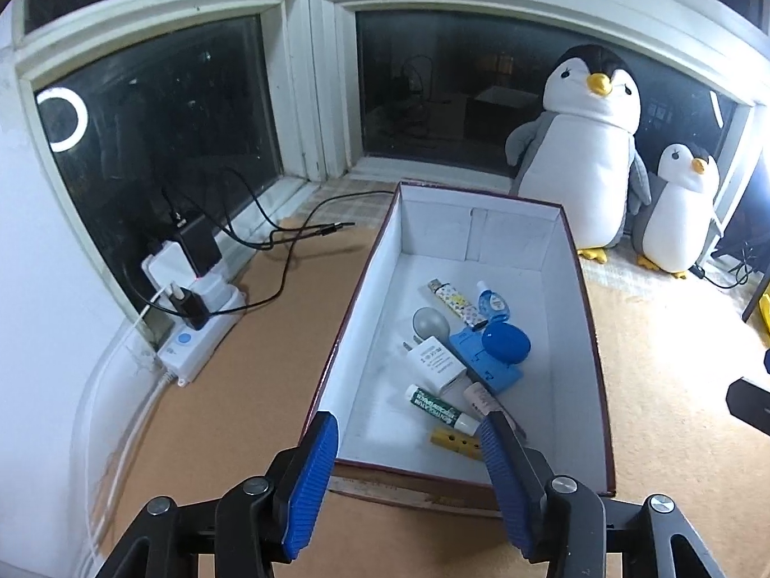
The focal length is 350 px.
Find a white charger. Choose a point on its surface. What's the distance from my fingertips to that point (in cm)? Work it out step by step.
Where the fingertips would meet: at (408, 419), depth ≈ 13.1 cm
White charger: at (437, 361), depth ≈ 31.2 cm
Ahead = object depth − fingertip depth = 31.2 − 13.1 = 18.1 cm
Right of the fingertips ≈ 2.5 cm
Down from the fingertips ≈ -0.6 cm
Total distance = √(ahead² + right² + down²) = √(18.1² + 2.5² + (-0.6)²) = 18.3 cm
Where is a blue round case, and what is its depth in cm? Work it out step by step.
Location: (507, 342)
Opposite edges: (484, 330), (527, 354)
Size in the image = √((527 − 484)² + (354 − 330)²) = 49 px
Actual size ≈ 5.1 cm
Distance = focal length × actual size / size in the image = 350 × 5.1 / 49 = 36.4 cm
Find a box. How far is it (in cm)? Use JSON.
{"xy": [591, 350], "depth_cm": 22.9}
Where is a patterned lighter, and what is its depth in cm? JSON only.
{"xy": [453, 302], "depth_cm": 37.0}
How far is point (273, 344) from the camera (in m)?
0.35
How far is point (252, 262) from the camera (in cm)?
43.7
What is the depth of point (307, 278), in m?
0.42
